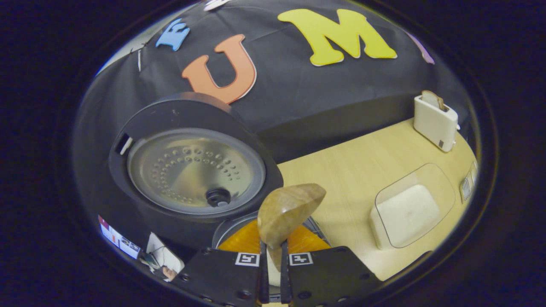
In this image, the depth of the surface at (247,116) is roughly 512 mm.
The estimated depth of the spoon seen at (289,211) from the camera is 88 mm.
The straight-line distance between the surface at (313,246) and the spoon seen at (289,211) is 38 mm.
